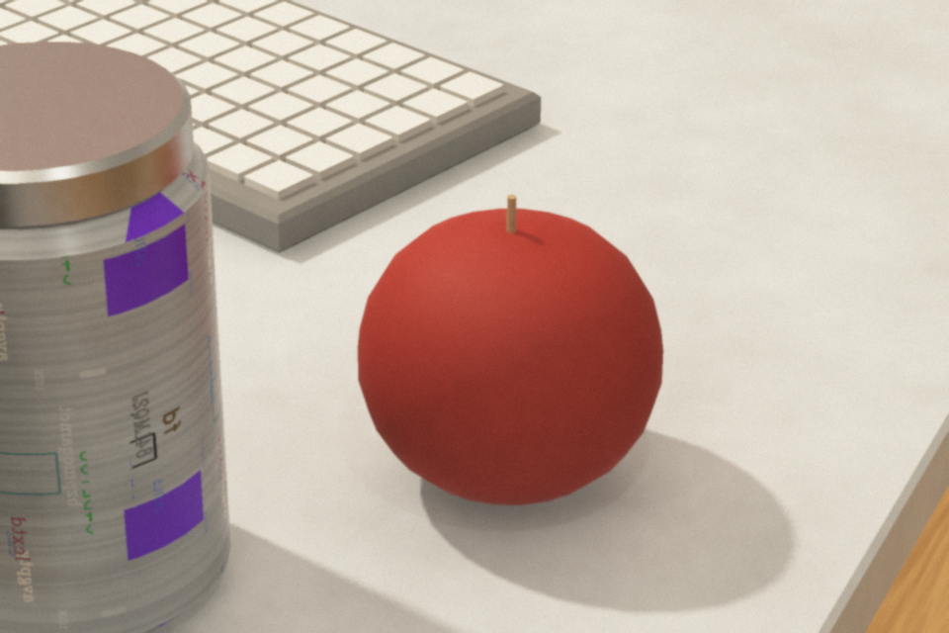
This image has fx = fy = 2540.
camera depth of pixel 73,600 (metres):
0.629
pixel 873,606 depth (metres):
0.696
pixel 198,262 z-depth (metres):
0.613
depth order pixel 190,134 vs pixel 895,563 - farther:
pixel 895,563
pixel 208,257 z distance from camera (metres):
0.620
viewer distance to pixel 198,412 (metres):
0.629
